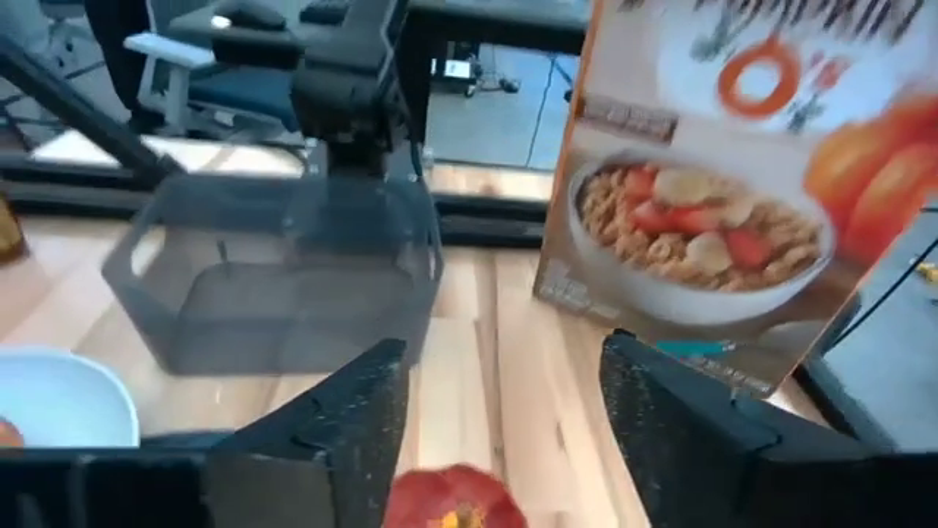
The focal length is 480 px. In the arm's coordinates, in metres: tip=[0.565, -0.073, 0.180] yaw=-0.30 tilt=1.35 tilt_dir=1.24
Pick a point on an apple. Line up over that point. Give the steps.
Apple: pixel (458, 499)
Where the gripper would land: below the image
Offset right in the image ~ 0.000 m
Offset up in the image ~ 0.024 m
Image right, in the arm's axes = (cos(yaw), sin(yaw)) = (cos(-0.30), sin(-0.30)) = (0.955, -0.296)
Image up, in the arm's axes = (-sin(yaw), cos(yaw)) = (0.296, 0.955)
Move = offset right * image right + offset up * image up = 0.000 * (0.955, -0.296) + 0.024 * (0.296, 0.955) = (0.007, 0.023) m
New position = tip + move = (0.565, -0.073) + (0.007, 0.023) = (0.572, -0.050) m
Distance to move = sqrt(0.007**2 + 0.023**2) = 0.024 m
Lined up already (within 0.02 m)? 0.024 >= 0.02, so no
